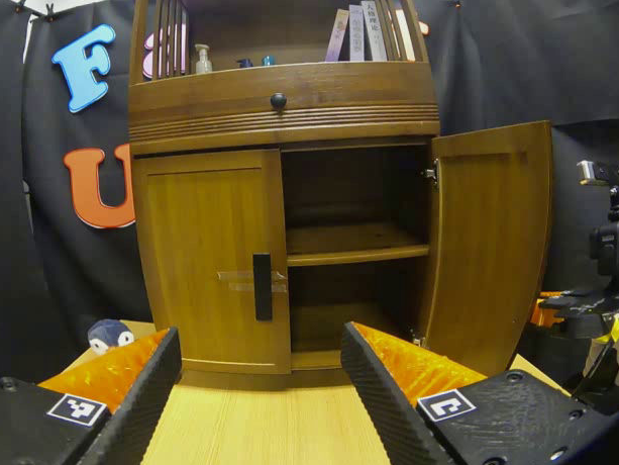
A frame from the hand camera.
The range from the camera to the surface at <69, 127> is 773 millimetres.
The estimated depth of the surface at <148, 227> from the camera is 505 millimetres.
Comparing how far the surface at <173, 61> and the surface at <292, 163> are from the camera, the farther is the surface at <292, 163>.
The distance between the lens and the surface at <439, 295> is 532 millimetres.
From the camera's viewpoint, the farther of the surface at <136, 149> and the surface at <494, 390> is the surface at <136, 149>.
